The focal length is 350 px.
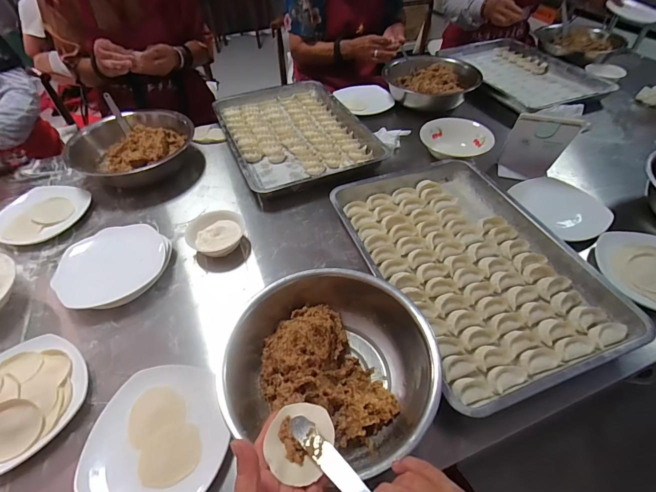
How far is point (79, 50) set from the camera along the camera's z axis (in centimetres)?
96.6

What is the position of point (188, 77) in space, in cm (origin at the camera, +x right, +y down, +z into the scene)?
(-44.1, -53.1, 110.7)

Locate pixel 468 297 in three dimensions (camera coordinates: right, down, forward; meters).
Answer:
(0.232, 0.085, 0.579)

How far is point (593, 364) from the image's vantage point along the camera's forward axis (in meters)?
0.47

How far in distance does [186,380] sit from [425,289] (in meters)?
0.40

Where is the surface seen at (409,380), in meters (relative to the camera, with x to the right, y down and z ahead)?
(0.112, 0.184, 0.480)

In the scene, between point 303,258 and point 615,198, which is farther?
point 615,198

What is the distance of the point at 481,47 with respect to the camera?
1259 mm

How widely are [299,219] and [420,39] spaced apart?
1.46m

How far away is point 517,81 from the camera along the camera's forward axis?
1.13 m

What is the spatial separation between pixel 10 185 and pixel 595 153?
1.48 meters

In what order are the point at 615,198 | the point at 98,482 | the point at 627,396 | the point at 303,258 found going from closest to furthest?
the point at 98,482 < the point at 303,258 < the point at 615,198 < the point at 627,396

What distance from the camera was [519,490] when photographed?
3.991 ft

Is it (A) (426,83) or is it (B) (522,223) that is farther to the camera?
(A) (426,83)

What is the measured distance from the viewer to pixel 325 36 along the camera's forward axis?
1207mm

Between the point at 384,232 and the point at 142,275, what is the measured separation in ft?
1.48

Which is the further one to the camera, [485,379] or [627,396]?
[627,396]

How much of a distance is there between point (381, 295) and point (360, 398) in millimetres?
150

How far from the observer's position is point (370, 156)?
0.86m

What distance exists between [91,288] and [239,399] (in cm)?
34.4

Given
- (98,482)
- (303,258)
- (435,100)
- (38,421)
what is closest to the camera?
(98,482)

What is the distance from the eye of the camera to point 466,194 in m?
0.78

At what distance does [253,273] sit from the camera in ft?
2.13
